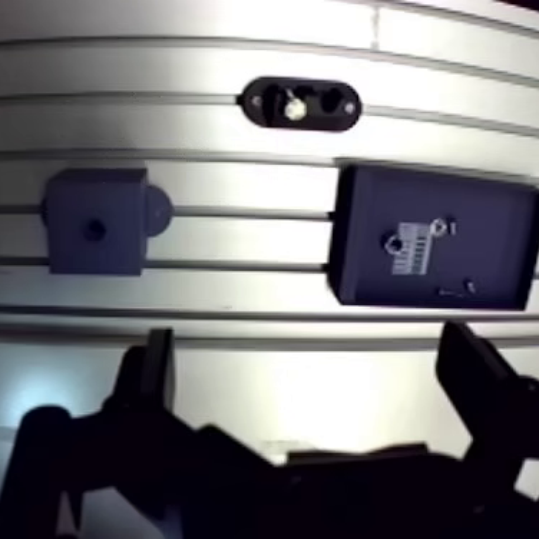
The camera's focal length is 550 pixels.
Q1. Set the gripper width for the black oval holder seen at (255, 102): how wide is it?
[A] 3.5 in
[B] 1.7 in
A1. B

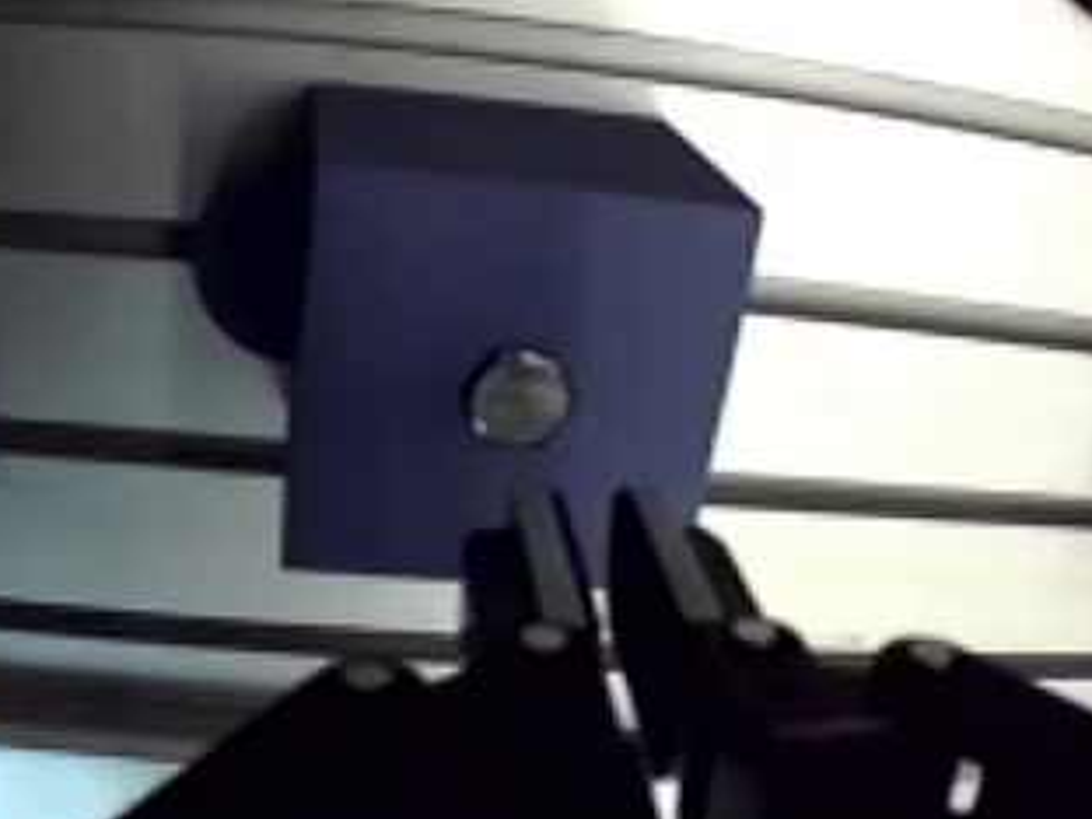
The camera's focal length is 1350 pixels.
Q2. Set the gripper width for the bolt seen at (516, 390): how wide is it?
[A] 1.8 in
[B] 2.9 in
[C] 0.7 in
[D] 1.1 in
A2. C

